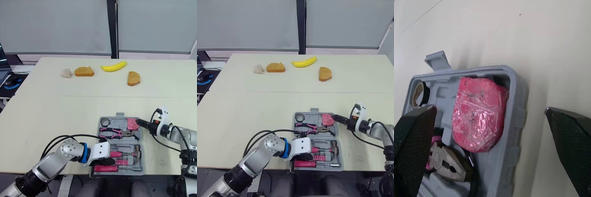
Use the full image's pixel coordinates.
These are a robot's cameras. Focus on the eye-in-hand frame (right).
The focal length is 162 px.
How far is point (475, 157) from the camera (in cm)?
13.6
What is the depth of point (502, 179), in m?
0.103
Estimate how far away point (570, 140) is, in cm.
7.5
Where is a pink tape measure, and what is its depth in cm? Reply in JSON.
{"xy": [478, 112], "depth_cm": 12.3}
